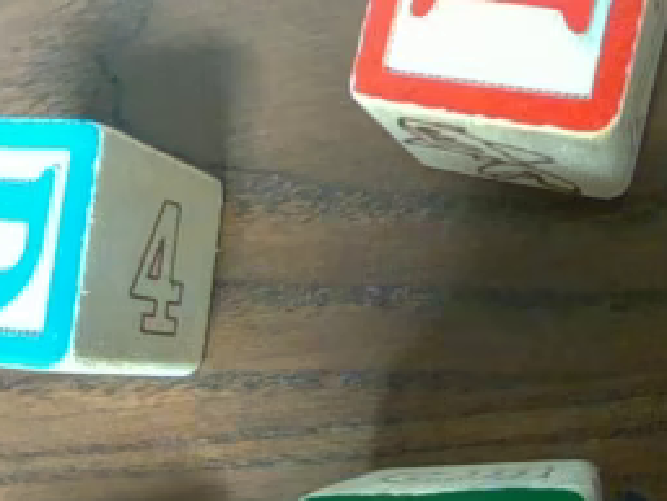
Query: please estimate depth for pixel column 162, row 227
(in cm) Digits only.
Result: 11.6
Query: Work out how far pixel column 411, row 286 is from the camera's viewpoint. (in cm) Digits only.
Result: 11.8
Query: What's the distance to pixel column 463, row 253 from the camera position? (in cm) Digits only.
Result: 11.6
